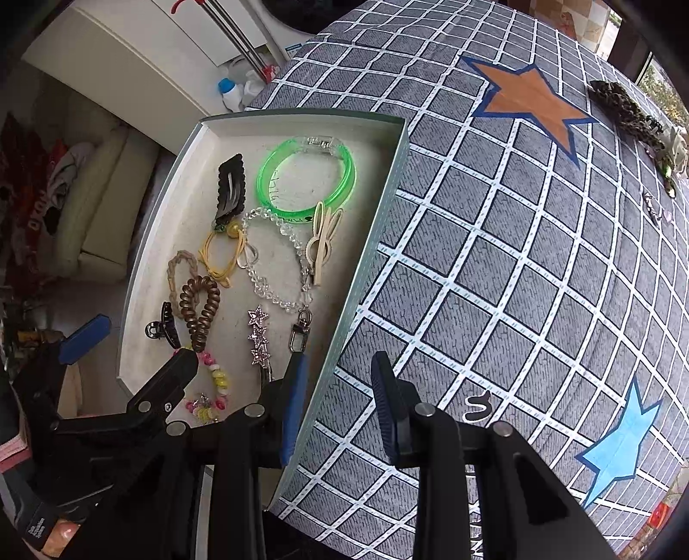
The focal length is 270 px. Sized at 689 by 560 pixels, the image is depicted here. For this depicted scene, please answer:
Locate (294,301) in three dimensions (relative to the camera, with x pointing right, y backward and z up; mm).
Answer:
(-30, -184, -5)

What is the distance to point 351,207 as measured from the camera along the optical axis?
0.181 meters

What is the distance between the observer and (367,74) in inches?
7.86

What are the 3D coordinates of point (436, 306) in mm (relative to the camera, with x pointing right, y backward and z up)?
(63, -162, -8)

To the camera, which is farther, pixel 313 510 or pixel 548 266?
pixel 313 510

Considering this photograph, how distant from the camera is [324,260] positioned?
18.0cm

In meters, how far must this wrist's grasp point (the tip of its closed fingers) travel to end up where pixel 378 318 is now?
0.054

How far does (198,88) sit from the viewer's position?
0.621 metres

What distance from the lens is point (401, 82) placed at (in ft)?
0.614

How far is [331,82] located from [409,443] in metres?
0.302

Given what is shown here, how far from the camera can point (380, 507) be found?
0.152 m

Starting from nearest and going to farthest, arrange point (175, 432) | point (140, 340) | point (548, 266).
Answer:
1. point (175, 432)
2. point (548, 266)
3. point (140, 340)

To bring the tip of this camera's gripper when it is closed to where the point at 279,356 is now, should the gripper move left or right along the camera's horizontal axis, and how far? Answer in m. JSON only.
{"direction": "left", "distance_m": 0.042}

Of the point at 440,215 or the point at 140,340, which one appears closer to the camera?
the point at 440,215

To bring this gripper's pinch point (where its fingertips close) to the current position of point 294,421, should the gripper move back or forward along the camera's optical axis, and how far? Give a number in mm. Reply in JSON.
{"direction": "back", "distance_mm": 45}

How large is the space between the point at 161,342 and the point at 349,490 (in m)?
0.219

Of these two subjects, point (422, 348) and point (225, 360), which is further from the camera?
point (225, 360)

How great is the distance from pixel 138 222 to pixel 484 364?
4.809 ft

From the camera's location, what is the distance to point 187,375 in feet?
0.413

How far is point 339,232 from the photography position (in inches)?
7.09

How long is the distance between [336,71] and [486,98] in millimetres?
157

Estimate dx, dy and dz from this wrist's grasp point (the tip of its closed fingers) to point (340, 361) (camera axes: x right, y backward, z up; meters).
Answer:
(0.001, -0.046, -0.009)

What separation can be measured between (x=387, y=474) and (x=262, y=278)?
0.566 ft

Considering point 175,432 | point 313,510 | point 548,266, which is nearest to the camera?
point 175,432

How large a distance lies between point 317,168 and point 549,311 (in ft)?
0.664

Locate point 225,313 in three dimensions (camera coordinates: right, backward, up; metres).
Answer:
(-0.090, -0.199, -0.016)

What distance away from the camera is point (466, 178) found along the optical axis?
0.164 m
